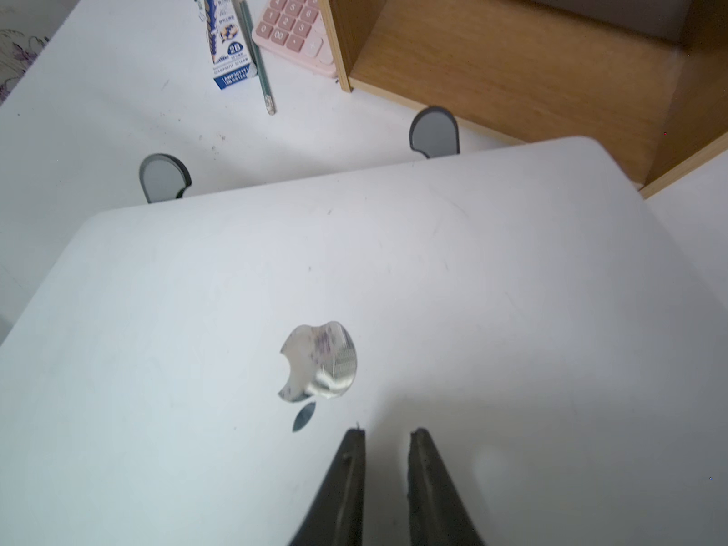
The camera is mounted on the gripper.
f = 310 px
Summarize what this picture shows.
A closed silver laptop with an Apple logo lies on a white surface near a wooden box or shelf, a pencil and a pink keypad-like object, with dark gripper tips at the bottom edge.

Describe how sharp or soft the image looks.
Slightly soft and hazy

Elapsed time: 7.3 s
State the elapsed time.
7.3 s

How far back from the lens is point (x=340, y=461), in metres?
It's 0.08 m away.

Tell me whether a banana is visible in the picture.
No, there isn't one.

